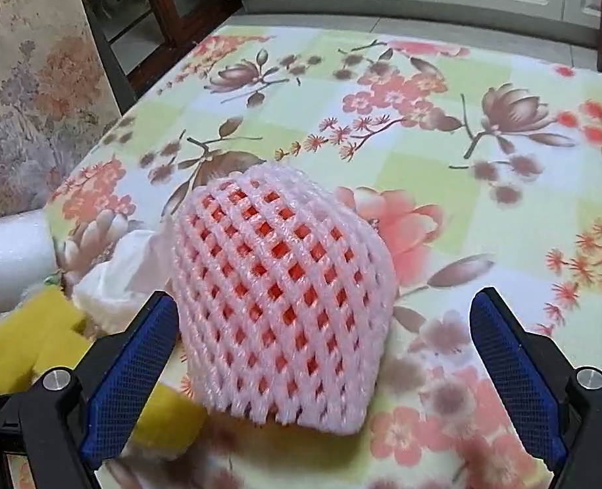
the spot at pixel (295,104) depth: 276 millimetres
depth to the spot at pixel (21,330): 137 millimetres
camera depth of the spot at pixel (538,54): 1152 millimetres
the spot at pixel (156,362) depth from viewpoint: 105 millimetres
